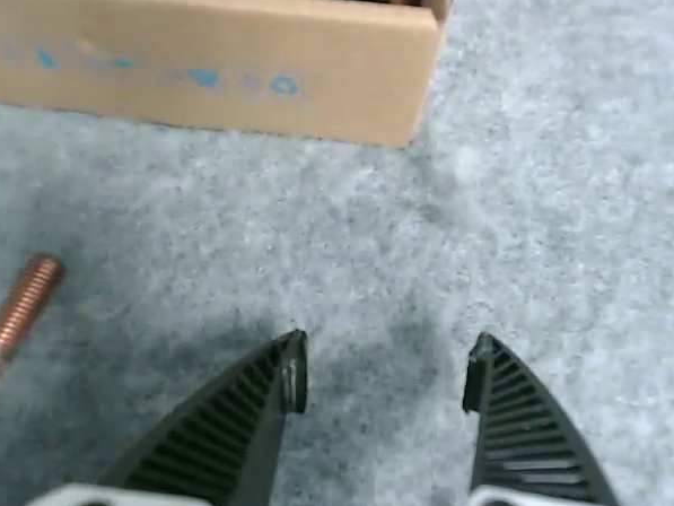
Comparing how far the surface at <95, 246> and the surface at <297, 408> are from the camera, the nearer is the surface at <297, 408>.
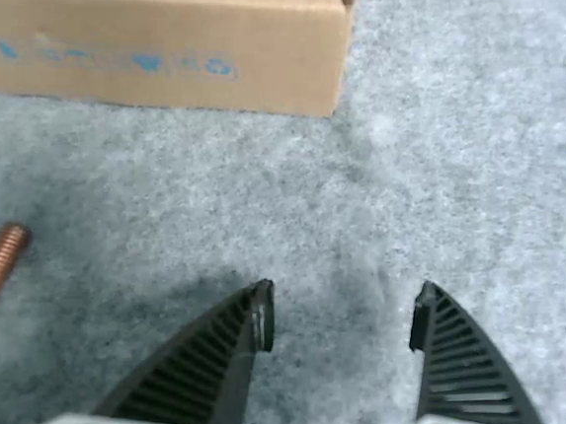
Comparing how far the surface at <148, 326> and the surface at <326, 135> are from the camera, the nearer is the surface at <148, 326>.
